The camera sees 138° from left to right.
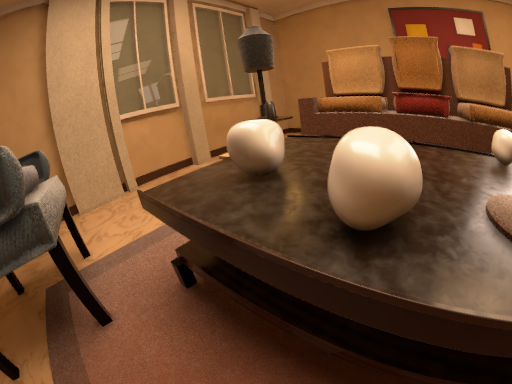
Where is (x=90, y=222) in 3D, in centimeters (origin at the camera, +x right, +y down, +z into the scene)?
(-168.4, 31.0, 170.0)

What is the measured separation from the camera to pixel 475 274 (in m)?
0.169

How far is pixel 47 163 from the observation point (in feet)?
2.927

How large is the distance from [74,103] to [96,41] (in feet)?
3.038

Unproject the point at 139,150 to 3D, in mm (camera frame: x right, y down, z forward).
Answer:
(-1572, -560, 2548)

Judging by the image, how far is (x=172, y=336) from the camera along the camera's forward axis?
2.003ft

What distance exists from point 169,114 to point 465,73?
378.9 centimetres

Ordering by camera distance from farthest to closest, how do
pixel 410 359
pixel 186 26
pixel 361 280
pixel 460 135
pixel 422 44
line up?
1. pixel 186 26
2. pixel 422 44
3. pixel 460 135
4. pixel 410 359
5. pixel 361 280

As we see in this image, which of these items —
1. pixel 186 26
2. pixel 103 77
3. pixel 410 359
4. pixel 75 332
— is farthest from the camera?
pixel 186 26

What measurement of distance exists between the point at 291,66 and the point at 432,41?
339.1cm

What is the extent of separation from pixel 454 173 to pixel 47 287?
2.156 metres

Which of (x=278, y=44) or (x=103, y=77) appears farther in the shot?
(x=278, y=44)

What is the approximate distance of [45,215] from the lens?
1.418 feet

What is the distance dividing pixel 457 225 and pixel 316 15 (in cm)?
494.7

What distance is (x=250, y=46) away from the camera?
1.984 metres

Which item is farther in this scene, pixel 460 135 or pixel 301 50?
pixel 301 50

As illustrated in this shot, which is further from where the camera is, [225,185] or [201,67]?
[201,67]

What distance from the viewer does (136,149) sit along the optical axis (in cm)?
251.3

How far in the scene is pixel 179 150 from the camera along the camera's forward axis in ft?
9.912

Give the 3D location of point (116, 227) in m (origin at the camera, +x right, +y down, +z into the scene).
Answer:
(-1.192, 0.303, 1.537)

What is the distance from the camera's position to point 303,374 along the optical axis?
0.446 metres

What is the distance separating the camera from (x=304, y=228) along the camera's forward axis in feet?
1.229

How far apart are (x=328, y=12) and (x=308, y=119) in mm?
3230
